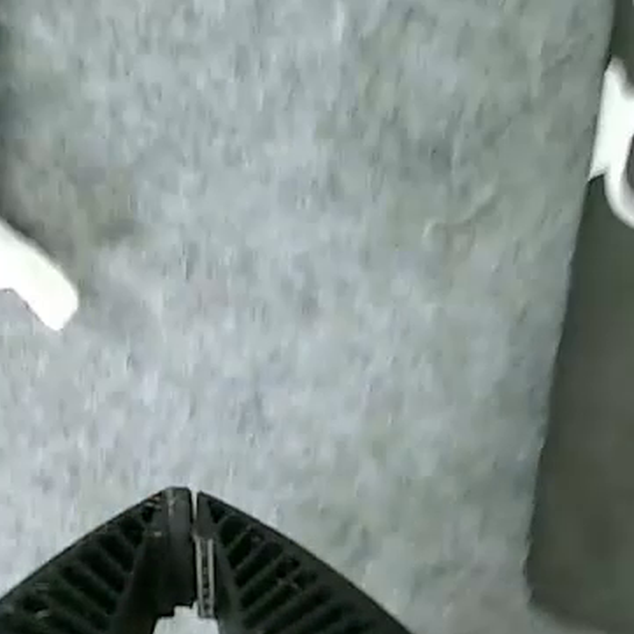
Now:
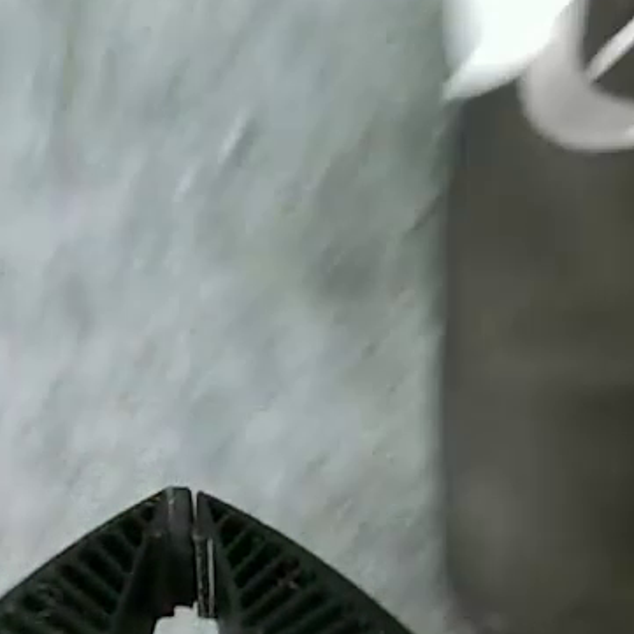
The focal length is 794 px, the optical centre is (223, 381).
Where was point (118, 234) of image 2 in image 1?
[359, 246]
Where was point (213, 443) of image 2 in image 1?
[384, 429]
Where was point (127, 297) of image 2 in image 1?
[350, 299]
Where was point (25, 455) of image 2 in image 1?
[224, 409]
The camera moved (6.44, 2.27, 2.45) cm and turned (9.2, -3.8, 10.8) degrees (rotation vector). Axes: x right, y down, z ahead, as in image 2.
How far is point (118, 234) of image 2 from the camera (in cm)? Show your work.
In image 1: (359, 246)
Lens distortion: small
With the camera's turn undone = (359, 246) rotated by (-9.2, 3.8, -10.8) degrees = (395, 345)
Disparity in x = 395 - 118 = 277 px
Pixels from centre = 395 - 223 = 172 px
Depth = (focal length · move right - pixels from centre · move ahead) / disparity = (794 · 6.44 - 172 · 2.45) / 277 = (5113.36 - 421.4) / 277 = 4691.96 / 277 = 16.9 cm
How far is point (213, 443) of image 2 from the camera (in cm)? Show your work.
In image 1: (384, 429)
Lens distortion: small
With the camera's turn undone = (384, 429) rotated by (-9.2, 3.8, -10.8) degrees = (462, 523)
Disparity in x = 462 - 213 = 249 px
Pixels from centre = 462 - 223 = 239 px
Depth = (focal length · move right - pixels from centre · move ahead) / disparity = (794 · 6.44 - 239 · 2.45) / 249 = (5113.36 - 585.55) / 249 = 4527.81 / 249 = 18.2 cm
